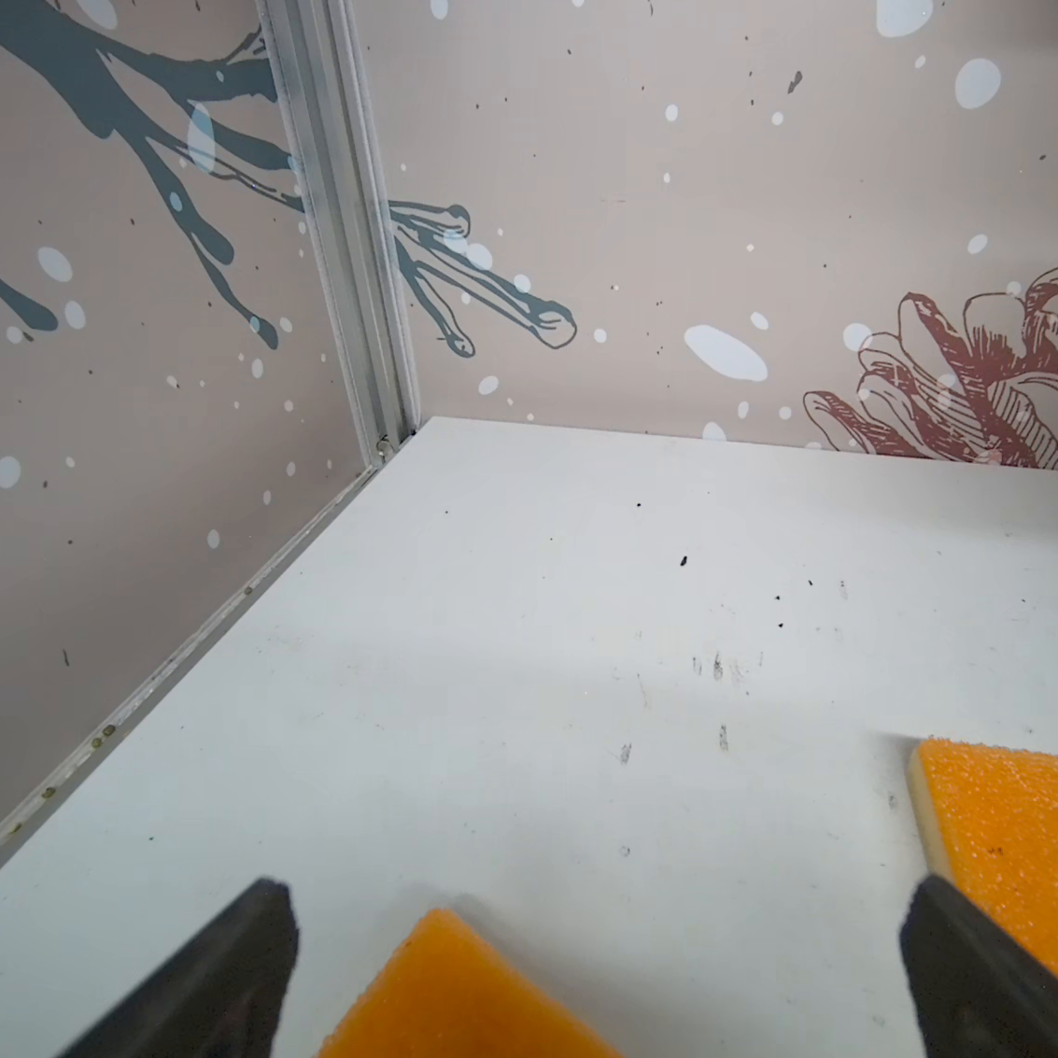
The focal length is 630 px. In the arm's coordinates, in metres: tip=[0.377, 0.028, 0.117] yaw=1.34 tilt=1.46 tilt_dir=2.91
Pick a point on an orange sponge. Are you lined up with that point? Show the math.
Orange sponge: pixel (458, 1026)
Going straight down, the gripper lands: below the picture
Gap right in the picture ~ -0.035 m
Gap up in the picture ~ 0.021 m
Picture right, in the arm's axes = (cos(yaw), sin(yaw)) = (cos(1.34), sin(1.34)) = (0.229, 0.973)
Picture up, in the arm's axes = (-sin(yaw), cos(yaw)) = (-0.973, 0.229)
Move = gap right * picture right + gap up * picture up = -0.035 * (0.229, 0.973) + 0.021 * (-0.973, 0.229) = (-0.028, -0.029) m
Goal = tip + move = (0.377, 0.028) + (-0.028, -0.029) = (0.349, -0.001) m
Length of the move = sqrt((-0.028)**2 + (-0.029)**2) = 0.040 m
Lined up (within 0.02 m)? 0.040 >= 0.02, so no
